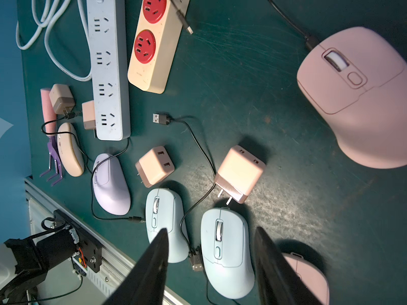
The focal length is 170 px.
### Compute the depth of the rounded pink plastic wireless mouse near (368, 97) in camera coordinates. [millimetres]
It's roughly 118 mm from the lens.

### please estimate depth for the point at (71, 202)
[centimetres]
Maybe 43.9 cm.

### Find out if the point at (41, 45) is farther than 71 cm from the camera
nope

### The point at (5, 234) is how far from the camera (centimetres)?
60.4 cm or so.

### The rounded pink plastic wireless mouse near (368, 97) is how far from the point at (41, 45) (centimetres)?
I get 62.1 cm.

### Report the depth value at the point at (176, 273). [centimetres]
It's 28.8 cm away.

